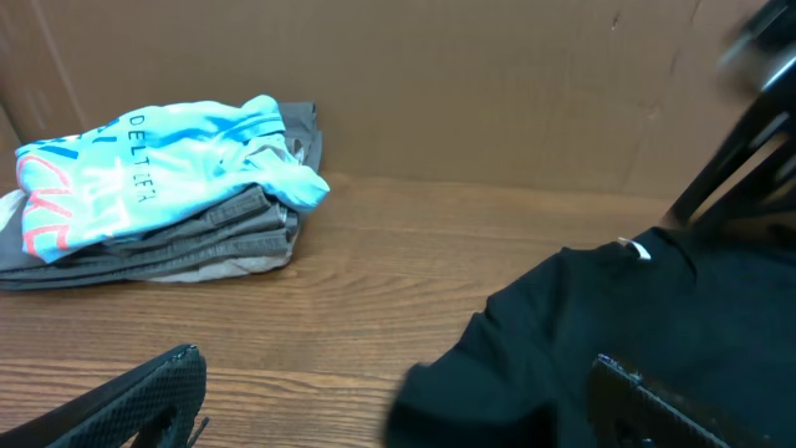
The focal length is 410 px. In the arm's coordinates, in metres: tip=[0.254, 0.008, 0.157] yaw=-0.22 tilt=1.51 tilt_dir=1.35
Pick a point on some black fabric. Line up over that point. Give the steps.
Black fabric: pixel (705, 346)
Spot straight below the gripper: below the image
Gap right in the image ≈ 0.269 m
Gap up in the image ≈ 0.174 m
Image right, in the arm's axes = (cos(yaw), sin(yaw)) = (cos(-0.22), sin(-0.22)) = (0.976, -0.218)
Image up, in the arm's axes = (-sin(yaw), cos(yaw)) = (0.218, 0.976)
Move = gap right * image right + gap up * image up = 0.269 * (0.976, -0.218) + 0.174 * (0.218, 0.976) = (0.300, 0.111) m
Goal = tip + move = (0.254, 0.008) + (0.300, 0.111) = (0.554, 0.119) m
Distance to move = sqrt(0.300^2 + 0.111^2) = 0.320 m
Lined up already (within 0.02 m)? 0.320 >= 0.02, so no
